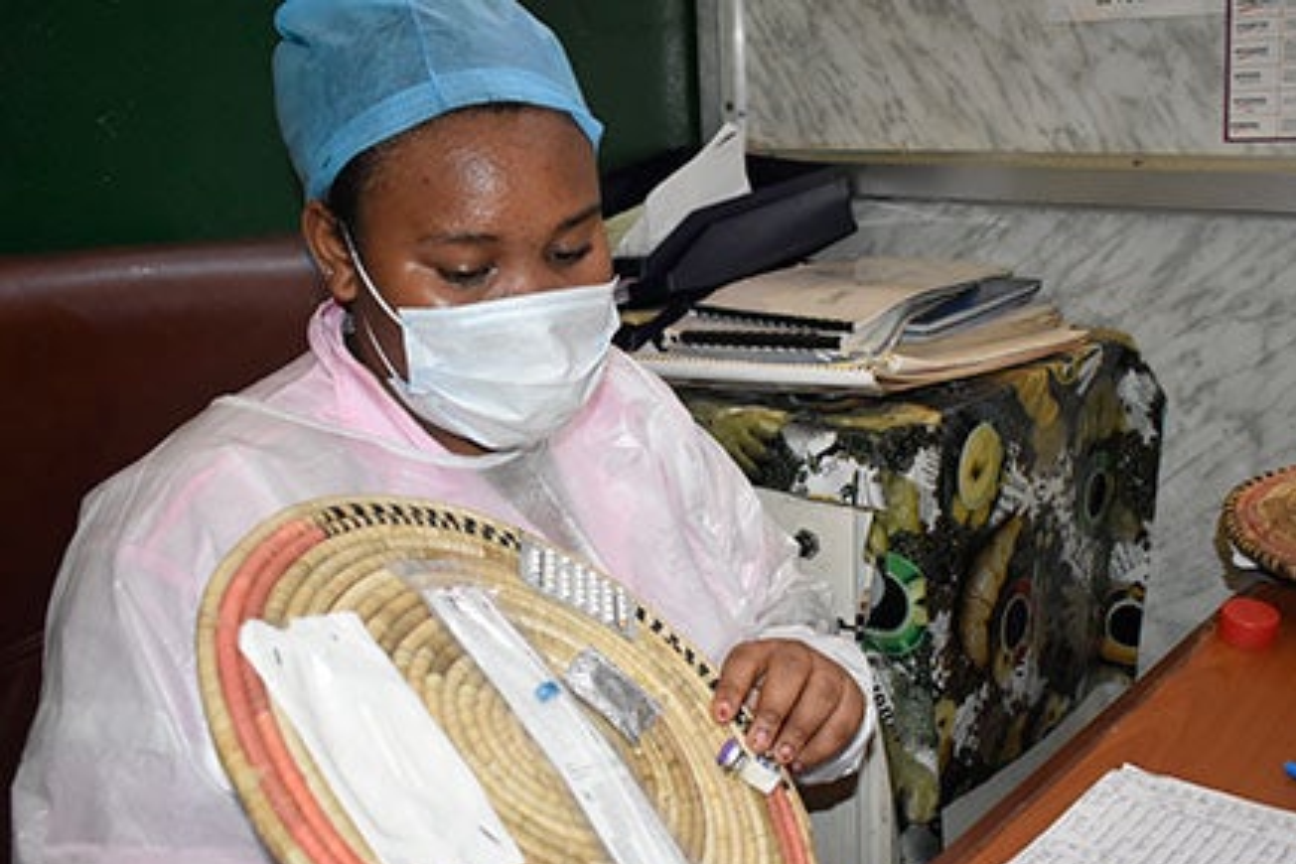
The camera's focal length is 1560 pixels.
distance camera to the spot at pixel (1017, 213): 153 cm
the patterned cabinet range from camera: 126 cm
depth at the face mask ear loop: 97 cm
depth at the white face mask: 97 cm
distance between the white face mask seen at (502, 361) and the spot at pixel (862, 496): 33 cm
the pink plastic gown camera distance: 85 cm
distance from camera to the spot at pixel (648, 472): 112 cm
